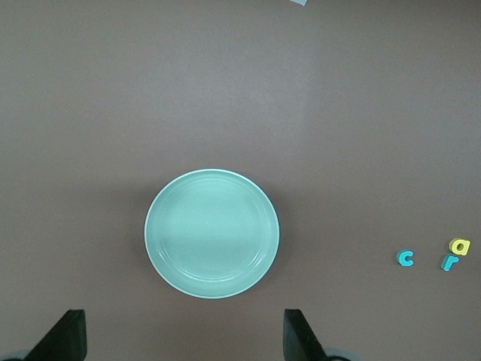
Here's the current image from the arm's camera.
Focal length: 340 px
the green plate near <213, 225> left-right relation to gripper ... Right.
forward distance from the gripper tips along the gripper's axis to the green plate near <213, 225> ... 13.6 in.
